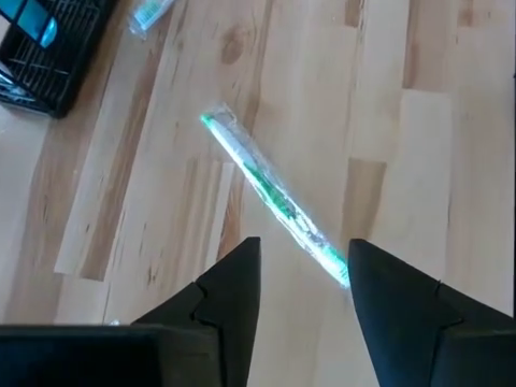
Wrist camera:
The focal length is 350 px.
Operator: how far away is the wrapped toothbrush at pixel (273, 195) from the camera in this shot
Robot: Maybe 277 millimetres.
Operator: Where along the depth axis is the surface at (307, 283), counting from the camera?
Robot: Its depth is about 266 millimetres.
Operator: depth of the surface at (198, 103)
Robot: Estimated at 311 millimetres.
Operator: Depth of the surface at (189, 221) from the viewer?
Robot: Roughly 286 millimetres from the viewpoint.
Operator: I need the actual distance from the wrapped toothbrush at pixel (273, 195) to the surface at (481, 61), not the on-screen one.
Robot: Roughly 219 millimetres in a straight line.
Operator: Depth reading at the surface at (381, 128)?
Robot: I'd estimate 290 millimetres.
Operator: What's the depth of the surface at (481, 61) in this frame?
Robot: It's about 296 millimetres away.
